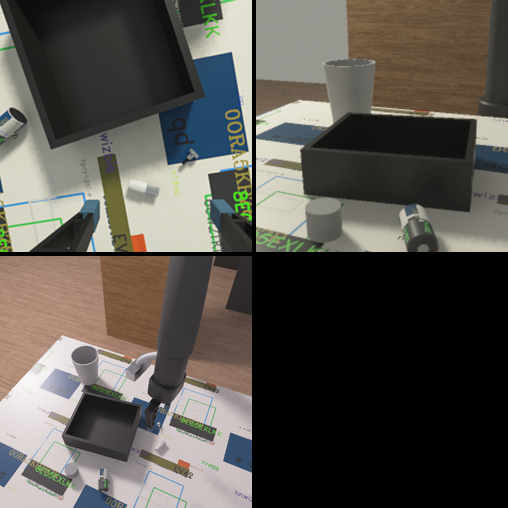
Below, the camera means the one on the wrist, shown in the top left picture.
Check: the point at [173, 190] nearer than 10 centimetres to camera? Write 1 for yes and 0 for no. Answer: 0
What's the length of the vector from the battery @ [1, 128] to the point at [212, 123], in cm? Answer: It comes to 23.8 centimetres.
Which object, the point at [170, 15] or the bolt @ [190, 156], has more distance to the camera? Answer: The bolt @ [190, 156], by depth.
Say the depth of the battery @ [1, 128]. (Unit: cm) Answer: 24.7 centimetres from the camera.
